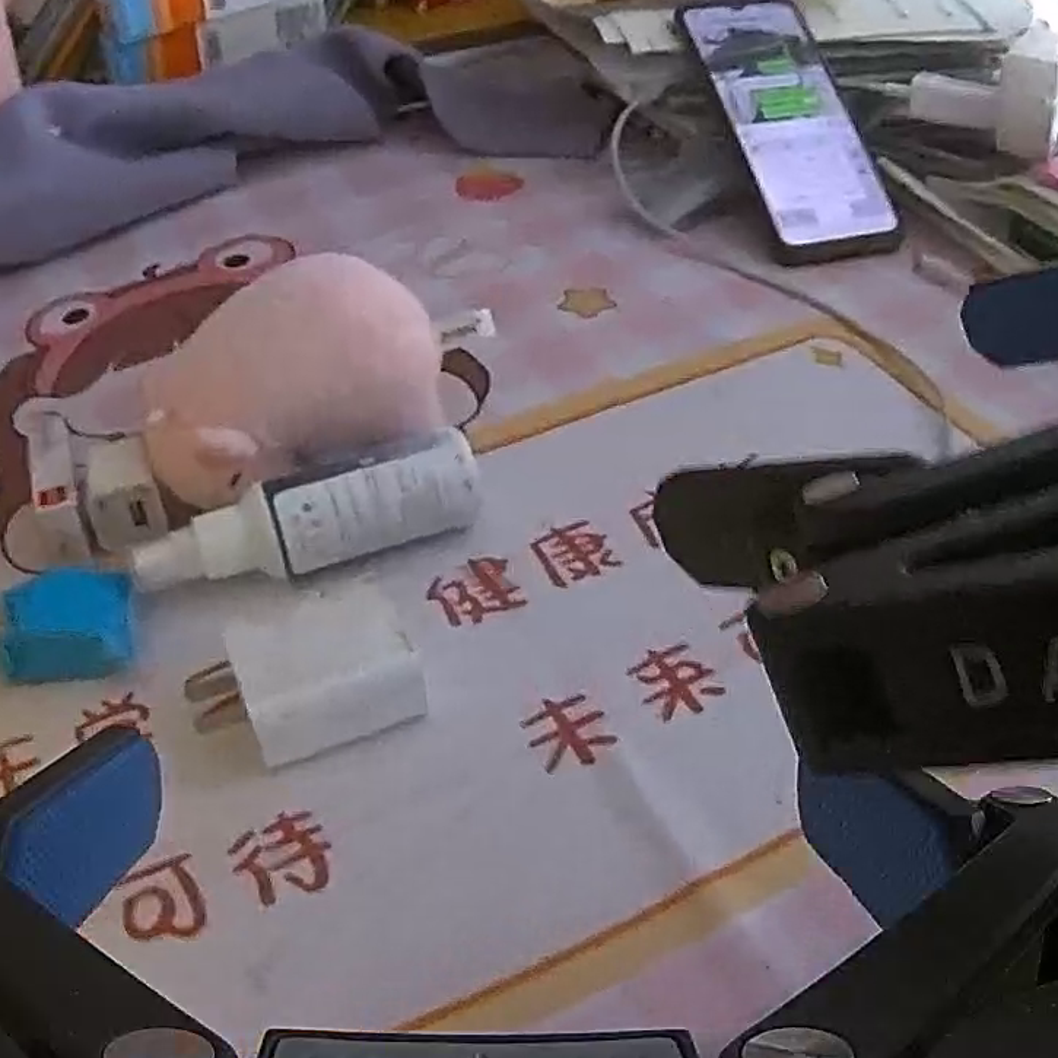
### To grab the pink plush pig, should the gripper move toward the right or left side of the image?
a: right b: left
b: left

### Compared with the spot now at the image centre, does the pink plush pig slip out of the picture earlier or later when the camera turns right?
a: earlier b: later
a: earlier

